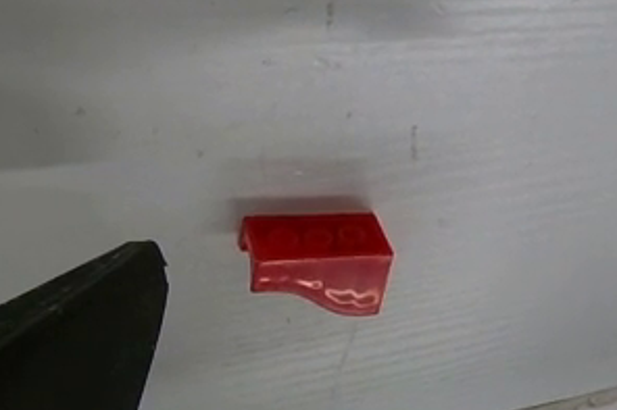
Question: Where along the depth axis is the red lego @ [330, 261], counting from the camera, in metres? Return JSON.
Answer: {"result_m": 0.181}

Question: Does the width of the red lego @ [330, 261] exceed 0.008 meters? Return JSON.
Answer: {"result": true}

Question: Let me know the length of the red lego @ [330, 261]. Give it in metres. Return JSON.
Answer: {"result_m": 0.031}

